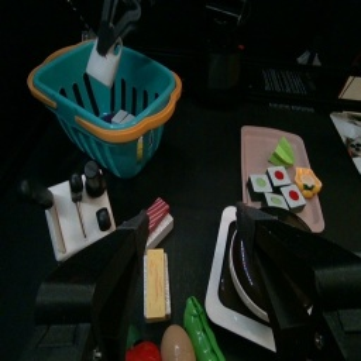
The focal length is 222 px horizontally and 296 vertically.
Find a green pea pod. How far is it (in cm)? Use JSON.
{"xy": [202, 336], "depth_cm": 26.0}
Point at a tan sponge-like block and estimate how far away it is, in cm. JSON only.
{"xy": [155, 282], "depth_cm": 29.5}
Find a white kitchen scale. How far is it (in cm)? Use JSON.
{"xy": [213, 299], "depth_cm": 28.2}
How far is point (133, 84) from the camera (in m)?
0.476
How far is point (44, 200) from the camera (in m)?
0.222
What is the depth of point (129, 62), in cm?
46.2
